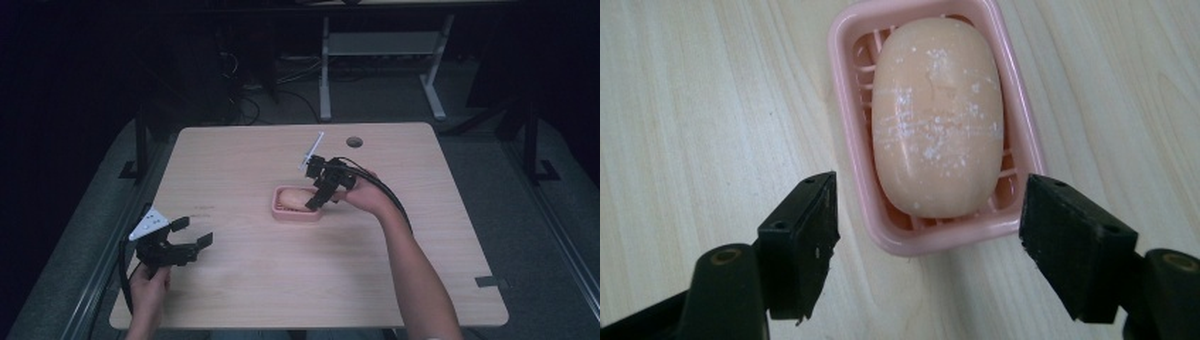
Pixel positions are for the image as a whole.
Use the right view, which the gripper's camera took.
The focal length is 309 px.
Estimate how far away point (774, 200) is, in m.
0.170
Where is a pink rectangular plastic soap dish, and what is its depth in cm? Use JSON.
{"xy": [844, 92], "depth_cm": 14.2}
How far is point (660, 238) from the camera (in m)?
0.169
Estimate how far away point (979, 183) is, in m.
0.128
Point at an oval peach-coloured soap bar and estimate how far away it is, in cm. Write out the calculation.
Pixel: (937, 116)
Opposite edges: (872, 116), (1002, 116)
Apparent span = 1002 − 872 = 130 px
Actual span ≈ 5.6 cm
Depth = focal length × actual span / apparent span = 309 × 5.6 / 130 = 13.3 cm
